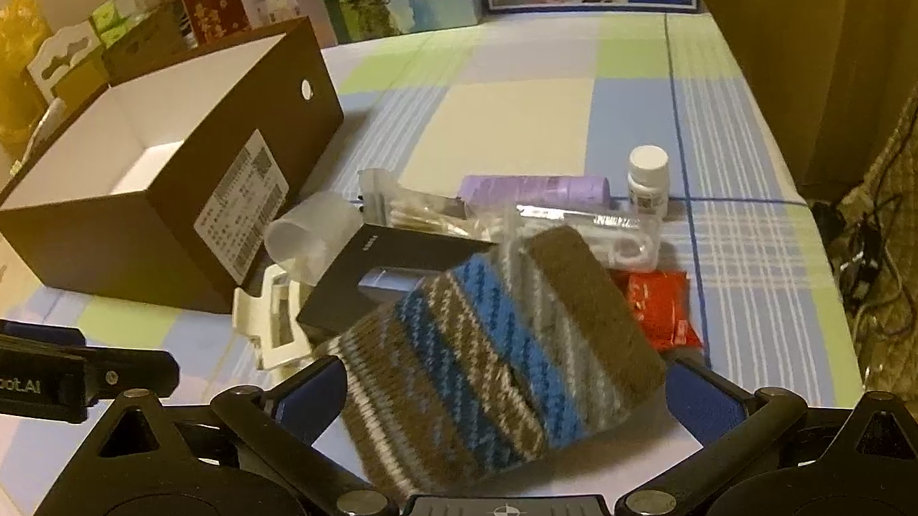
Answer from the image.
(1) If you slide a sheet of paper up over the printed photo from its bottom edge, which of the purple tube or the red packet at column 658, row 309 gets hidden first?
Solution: the red packet
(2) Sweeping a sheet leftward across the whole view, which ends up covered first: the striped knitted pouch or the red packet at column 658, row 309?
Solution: the red packet
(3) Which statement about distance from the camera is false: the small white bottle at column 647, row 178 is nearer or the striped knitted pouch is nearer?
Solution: the small white bottle is nearer
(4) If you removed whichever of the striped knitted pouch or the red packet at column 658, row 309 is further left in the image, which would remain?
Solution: the red packet
